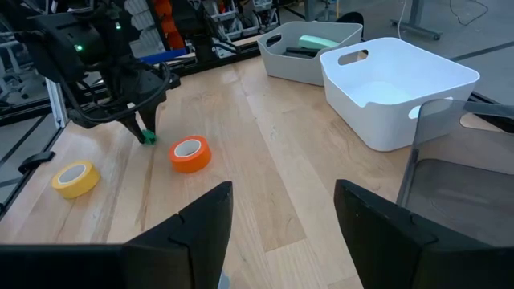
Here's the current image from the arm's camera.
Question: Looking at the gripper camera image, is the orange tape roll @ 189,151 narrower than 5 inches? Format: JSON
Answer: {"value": true}

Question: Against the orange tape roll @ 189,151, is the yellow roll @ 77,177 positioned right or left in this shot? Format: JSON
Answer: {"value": "left"}

